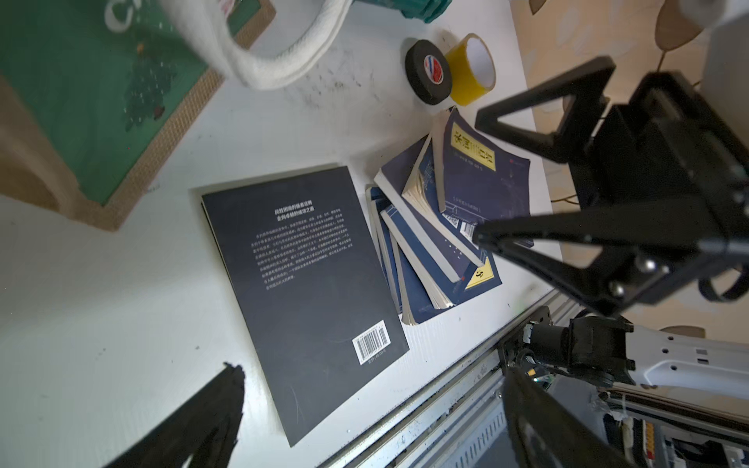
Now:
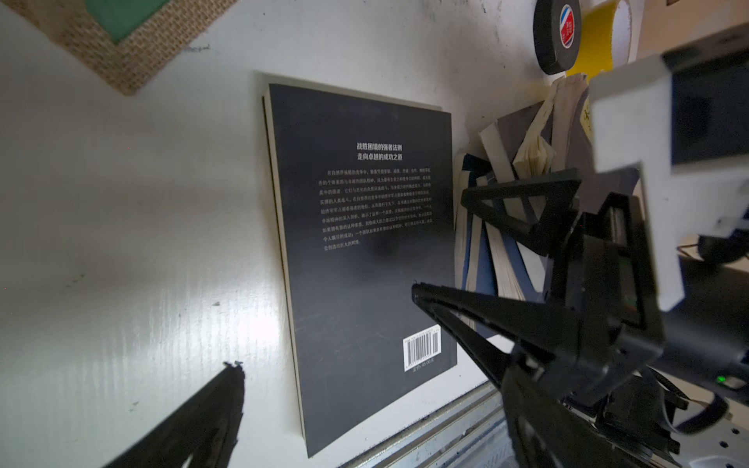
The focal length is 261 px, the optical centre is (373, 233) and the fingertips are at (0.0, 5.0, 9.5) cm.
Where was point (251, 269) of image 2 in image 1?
[217, 317]
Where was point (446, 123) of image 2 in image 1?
[345, 173]
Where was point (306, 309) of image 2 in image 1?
[263, 336]
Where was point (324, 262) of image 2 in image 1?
[269, 298]
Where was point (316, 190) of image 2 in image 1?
[250, 251]
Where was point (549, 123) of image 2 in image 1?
[428, 153]
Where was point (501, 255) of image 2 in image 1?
[415, 254]
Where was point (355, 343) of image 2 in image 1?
[310, 352]
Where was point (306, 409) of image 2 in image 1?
[281, 413]
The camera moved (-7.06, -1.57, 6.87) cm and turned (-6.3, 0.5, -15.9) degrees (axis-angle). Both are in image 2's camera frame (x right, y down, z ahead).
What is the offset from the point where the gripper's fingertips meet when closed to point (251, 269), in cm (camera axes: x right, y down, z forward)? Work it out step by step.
In image 1: (217, 317)
Lens distortion: small
Corrected for the turn = (217, 317) rotated by (6.3, -0.5, 15.9) degrees = (204, 242)
Disparity in x = 204 - 251 = -47 px
Pixels from centre = 204 - 373 = -169 px
Depth = (focal length * move right - pixels from centre * move ahead) / disparity = (261 * (-7.06) - (-169) * 6.87) / (-47) = (-1842.66 - (-1161.03)) / (-47) = -681.63 / (-47) = 14.5 cm
Right of the camera = (x - centre x) * depth / focal length = (251 - 373) * 14.5 / 261 = -6.8 cm
Down from the camera = (y - centre y) * depth / focal length = (269 - 233) * 14.5 / 261 = 2.0 cm
Offset = (right, down, depth) - fingertips = (-6.8, 2.0, 14.5) - (0.0, 5.0, 9.5) = (-6.8, -3.0, 5.0) cm
Would closing now pinch that exact spot? no
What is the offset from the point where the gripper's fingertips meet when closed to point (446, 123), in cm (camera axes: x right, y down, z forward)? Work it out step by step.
In image 1: (345, 173)
Lens distortion: small
Corrected for the turn = (345, 173) rotated by (6.3, -0.5, 15.9) degrees = (364, 136)
Disparity in x = 364 - 446 = -82 px
Pixels from centre = 364 - 373 = -9 px
Depth = (focal length * move right - pixels from centre * move ahead) / disparity = (261 * (-7.06) - (-9) * 6.87) / (-82) = (-1842.66 - (-61.83)) / (-82) = -1780.83 / (-82) = 21.7 cm
Right of the camera ~ 6.1 cm
Down from the camera ~ -8.5 cm
Offset = (right, down, depth) - fingertips = (6.1, -8.5, 21.7) - (0.0, 5.0, 9.5) = (6.1, -13.5, 12.2) cm
Would closing now pinch that exact spot? no
